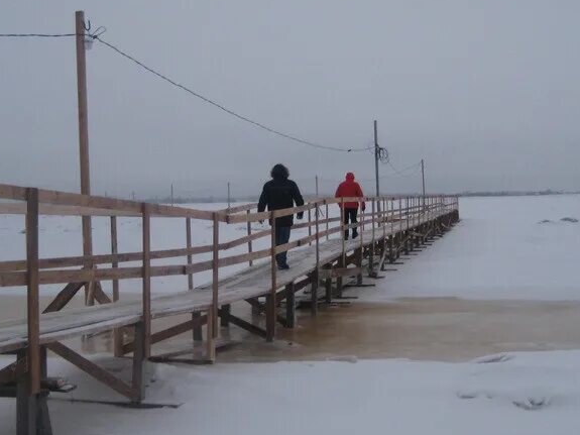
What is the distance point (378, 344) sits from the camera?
7.95 m

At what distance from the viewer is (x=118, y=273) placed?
5.34 m

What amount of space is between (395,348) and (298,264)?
3.04 meters

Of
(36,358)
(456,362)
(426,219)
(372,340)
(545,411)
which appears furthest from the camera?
(426,219)

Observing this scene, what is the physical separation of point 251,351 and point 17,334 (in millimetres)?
3793

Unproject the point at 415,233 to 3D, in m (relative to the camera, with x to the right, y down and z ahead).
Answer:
(3.86, 0.50, 20.98)

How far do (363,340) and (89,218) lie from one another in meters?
3.82

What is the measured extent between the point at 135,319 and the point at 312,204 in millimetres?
5081

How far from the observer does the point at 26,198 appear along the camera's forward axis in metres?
3.97

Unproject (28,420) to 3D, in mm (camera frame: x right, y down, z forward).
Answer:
(-1537, 1193, 4010)

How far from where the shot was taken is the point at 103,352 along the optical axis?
7.90m

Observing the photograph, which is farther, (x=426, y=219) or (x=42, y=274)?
(x=426, y=219)

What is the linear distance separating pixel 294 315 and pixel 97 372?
460cm

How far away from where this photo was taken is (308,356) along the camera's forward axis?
7.41m

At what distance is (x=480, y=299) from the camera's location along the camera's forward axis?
11417 mm

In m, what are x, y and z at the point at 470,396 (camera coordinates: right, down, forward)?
(1.37, 1.35, 5.17)

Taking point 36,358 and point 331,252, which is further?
point 331,252

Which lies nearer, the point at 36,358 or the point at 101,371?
the point at 36,358

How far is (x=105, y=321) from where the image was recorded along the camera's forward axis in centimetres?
494

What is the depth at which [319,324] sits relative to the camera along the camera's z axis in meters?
9.58

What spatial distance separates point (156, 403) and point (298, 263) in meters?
5.57

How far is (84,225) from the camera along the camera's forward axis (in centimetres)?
860

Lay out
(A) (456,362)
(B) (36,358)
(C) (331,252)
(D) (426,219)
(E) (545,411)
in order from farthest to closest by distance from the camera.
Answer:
(D) (426,219) > (C) (331,252) > (A) (456,362) > (E) (545,411) > (B) (36,358)
